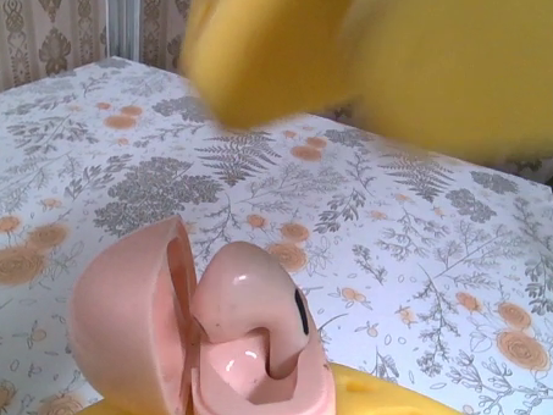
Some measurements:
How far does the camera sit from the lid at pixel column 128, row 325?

I'd estimate 5.7 cm.

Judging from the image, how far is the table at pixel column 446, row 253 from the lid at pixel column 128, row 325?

I get 45.5 cm.

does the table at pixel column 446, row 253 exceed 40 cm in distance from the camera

Yes

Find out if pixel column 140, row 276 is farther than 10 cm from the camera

No

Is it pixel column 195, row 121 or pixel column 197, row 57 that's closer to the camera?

Pixel column 197, row 57 is nearer the lens.

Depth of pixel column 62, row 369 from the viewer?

Approximately 28.8 cm.

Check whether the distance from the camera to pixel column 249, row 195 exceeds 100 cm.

No

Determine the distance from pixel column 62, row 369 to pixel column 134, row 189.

I get 21.9 cm.

